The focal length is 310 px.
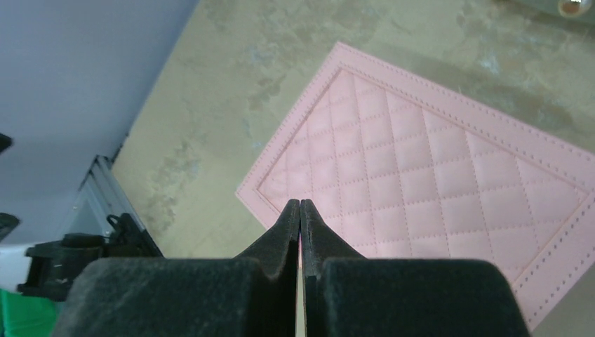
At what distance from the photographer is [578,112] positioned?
255 mm

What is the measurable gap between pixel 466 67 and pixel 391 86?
0.085 meters

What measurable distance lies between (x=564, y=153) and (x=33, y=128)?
78.5cm

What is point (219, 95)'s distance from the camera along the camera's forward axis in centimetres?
50.3

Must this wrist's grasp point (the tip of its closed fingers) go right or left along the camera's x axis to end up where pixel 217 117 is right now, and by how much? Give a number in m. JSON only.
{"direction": "left", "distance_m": 0.139}

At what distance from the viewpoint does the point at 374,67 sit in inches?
12.08

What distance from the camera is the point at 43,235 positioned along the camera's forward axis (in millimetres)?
693

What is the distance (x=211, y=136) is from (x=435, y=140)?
34.9 centimetres

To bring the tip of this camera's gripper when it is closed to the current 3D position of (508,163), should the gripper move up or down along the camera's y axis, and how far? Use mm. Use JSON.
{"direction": "up", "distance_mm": 23}

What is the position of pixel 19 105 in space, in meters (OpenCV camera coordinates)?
(-0.506, -0.121, 0.537)

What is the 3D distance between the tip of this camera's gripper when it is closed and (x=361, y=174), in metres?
0.164

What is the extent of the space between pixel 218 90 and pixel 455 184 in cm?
39.5

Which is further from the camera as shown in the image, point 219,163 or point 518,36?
point 219,163

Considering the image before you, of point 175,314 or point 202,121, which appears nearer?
point 175,314

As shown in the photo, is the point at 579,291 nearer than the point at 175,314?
No

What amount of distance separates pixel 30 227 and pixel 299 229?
82.5 centimetres

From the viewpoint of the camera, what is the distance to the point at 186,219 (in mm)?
492

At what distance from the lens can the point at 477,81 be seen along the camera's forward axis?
0.990 ft

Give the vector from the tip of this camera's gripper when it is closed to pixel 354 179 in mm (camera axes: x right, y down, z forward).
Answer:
(53, -9, 154)

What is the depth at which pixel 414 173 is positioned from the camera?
279 mm

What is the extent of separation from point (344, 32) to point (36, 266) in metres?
0.508

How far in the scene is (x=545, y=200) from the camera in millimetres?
222

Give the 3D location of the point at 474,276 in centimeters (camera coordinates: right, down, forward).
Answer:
(1.9, 1.1, 3.3)

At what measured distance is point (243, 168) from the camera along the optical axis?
1.459ft

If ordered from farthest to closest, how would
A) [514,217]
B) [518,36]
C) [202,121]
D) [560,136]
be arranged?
[202,121]
[518,36]
[560,136]
[514,217]

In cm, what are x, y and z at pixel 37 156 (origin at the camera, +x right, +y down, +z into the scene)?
(-53.0, -3.3, 60.0)

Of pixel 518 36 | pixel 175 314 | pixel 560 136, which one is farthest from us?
pixel 518 36
